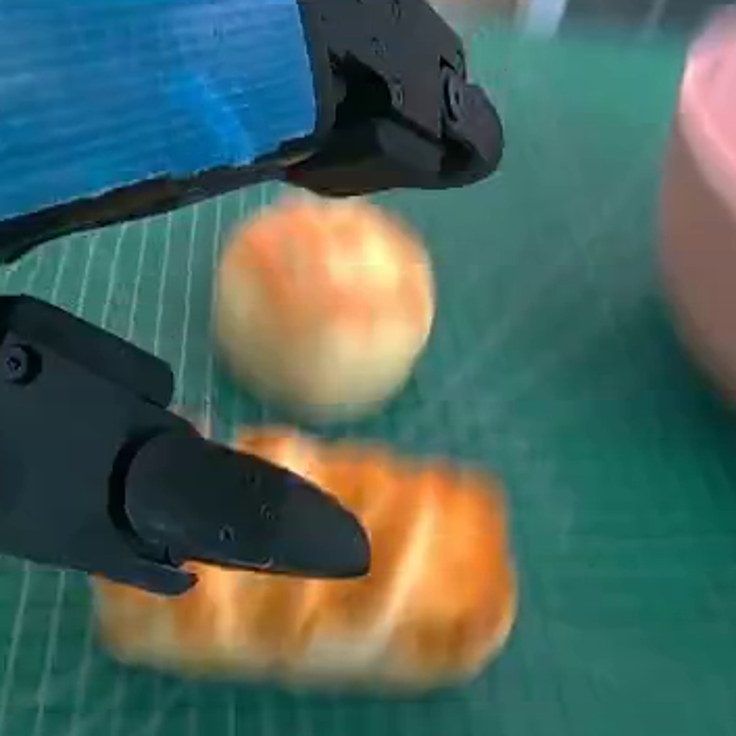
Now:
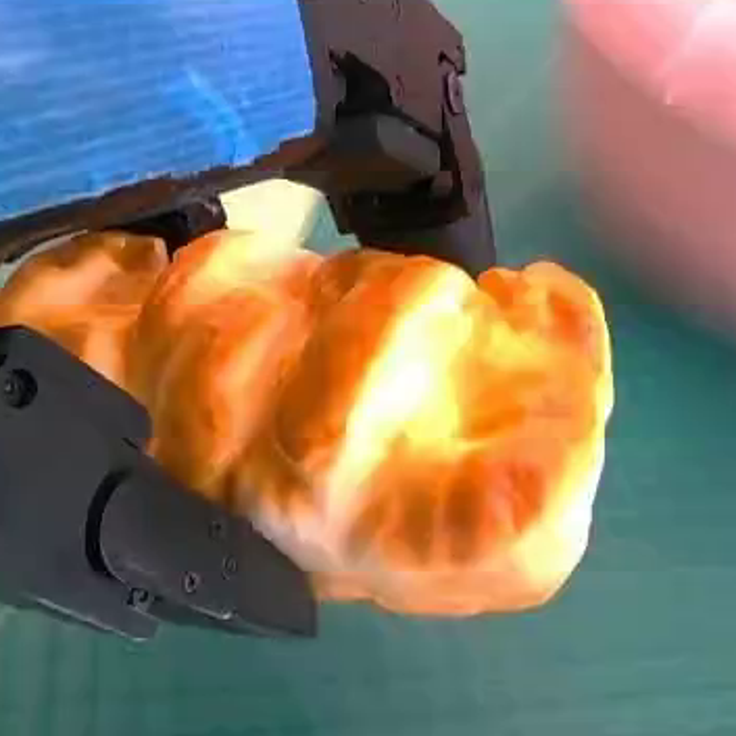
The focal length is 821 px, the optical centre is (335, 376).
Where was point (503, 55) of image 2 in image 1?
[599, 149]
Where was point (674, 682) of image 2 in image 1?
out of view
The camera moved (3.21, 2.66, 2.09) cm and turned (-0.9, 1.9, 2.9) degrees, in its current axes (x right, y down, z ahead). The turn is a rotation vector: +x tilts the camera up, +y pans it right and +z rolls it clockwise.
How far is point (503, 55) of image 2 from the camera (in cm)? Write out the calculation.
In image 1: (599, 149)
Lens distortion: small
With the camera's turn undone = (599, 149) rotated by (0.9, -1.9, -2.9) degrees = (558, 125)
Disparity in y = 125 − 55 = 70 px
Pixels from centre = 125 − 376 = -251 px
Depth = (focal length × move down − pixels from centre × move ahead) ÷ disparity = (821 × 2.66 − (-251) × 2.09) ÷ 70 = (2183.86 − (-524.59)) ÷ 70 = 2708.45 ÷ 70 = 38.7 cm
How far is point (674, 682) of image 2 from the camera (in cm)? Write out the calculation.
In image 1: out of view, so can't triangulate
Depth ≈ 19.7 cm
